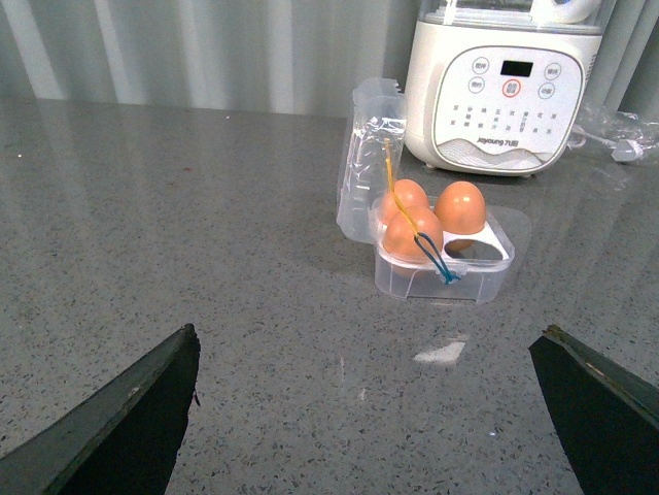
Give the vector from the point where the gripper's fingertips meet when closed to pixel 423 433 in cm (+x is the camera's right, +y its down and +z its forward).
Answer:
(4.0, 7.1, 11.0)

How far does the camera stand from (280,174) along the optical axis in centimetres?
49.8

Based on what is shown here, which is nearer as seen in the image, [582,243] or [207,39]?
[582,243]

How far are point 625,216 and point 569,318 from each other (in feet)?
0.78

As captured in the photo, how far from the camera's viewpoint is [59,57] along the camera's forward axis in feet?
2.33

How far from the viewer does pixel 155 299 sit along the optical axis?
0.29 meters

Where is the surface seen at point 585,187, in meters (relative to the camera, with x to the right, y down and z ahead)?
(0.327, -0.085, 0.519)

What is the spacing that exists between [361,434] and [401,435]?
20 mm

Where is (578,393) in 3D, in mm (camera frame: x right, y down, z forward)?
(52, 29, 85)

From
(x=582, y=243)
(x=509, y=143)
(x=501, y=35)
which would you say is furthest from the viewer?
(x=509, y=143)

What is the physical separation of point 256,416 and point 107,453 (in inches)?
6.27

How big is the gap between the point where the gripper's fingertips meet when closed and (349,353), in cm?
15.9

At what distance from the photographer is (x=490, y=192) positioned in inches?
19.06

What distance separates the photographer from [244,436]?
205mm

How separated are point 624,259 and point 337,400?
0.31 m

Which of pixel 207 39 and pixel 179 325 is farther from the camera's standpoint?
pixel 207 39

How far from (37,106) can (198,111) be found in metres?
0.28

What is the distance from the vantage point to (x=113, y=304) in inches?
11.17

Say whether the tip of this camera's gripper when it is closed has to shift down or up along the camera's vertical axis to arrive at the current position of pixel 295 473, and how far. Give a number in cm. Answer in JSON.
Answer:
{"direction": "down", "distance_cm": 8.1}

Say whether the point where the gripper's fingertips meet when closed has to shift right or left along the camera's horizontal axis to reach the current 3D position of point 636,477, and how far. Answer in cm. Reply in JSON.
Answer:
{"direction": "right", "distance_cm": 4.6}

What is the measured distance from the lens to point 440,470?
0.20 meters

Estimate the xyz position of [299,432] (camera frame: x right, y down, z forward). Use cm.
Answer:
(-1.5, 9.1, 20.8)

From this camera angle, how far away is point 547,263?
14.13 inches

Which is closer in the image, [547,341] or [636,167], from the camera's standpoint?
[547,341]

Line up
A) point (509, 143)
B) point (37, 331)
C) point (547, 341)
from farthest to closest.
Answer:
point (509, 143), point (37, 331), point (547, 341)

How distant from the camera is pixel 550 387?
9.4 centimetres

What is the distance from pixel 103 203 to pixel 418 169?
0.37 metres
